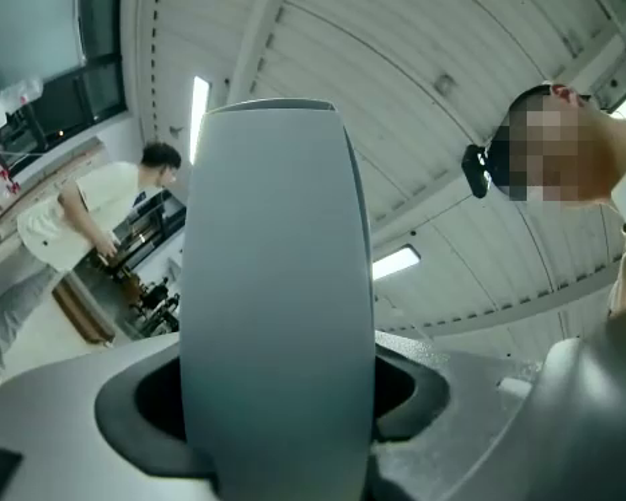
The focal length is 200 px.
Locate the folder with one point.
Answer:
(271, 312)

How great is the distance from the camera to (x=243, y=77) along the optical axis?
142.8 centimetres

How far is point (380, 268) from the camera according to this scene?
222.9 cm

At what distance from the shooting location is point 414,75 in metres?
1.125

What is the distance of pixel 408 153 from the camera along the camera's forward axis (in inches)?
62.73

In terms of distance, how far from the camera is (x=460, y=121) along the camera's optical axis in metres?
1.218

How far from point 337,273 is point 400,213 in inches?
79.97

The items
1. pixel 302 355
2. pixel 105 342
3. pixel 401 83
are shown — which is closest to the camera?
pixel 302 355

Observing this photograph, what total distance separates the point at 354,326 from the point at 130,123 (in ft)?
14.872

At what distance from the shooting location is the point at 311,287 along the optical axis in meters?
0.082

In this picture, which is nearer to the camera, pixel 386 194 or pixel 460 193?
pixel 460 193

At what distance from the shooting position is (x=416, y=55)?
101.4cm

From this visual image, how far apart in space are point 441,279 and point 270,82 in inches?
116.37

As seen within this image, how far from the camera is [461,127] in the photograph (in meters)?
1.248

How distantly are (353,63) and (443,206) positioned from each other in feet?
4.793

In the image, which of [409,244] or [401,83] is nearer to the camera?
[401,83]

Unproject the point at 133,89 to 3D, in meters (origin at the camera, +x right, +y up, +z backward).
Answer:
(-2.821, 2.570, -1.873)

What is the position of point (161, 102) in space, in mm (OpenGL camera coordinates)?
(-2480, 2464, -2282)
